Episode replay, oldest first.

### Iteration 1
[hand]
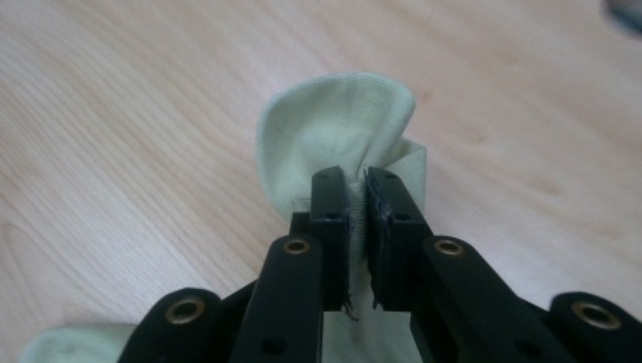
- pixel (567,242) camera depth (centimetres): 18.4

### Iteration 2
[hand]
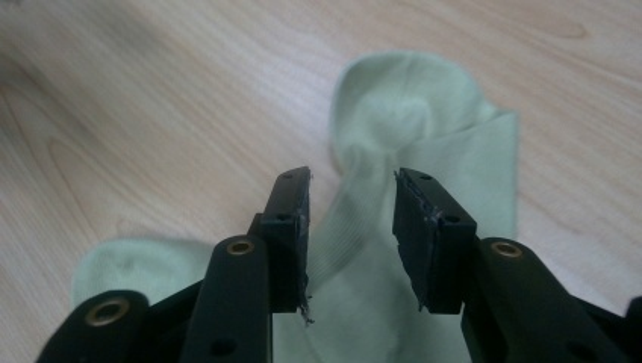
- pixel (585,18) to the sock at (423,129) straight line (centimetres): 11.7
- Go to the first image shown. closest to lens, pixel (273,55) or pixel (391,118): pixel (391,118)
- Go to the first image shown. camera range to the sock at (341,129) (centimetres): 11.6
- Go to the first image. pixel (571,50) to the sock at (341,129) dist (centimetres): 22.6
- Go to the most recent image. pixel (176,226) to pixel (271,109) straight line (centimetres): 6.9
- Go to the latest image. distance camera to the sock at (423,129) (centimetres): 14.3
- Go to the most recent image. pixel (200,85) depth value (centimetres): 16.7
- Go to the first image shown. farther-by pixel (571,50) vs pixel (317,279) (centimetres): 17.3
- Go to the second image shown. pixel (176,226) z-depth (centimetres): 14.3
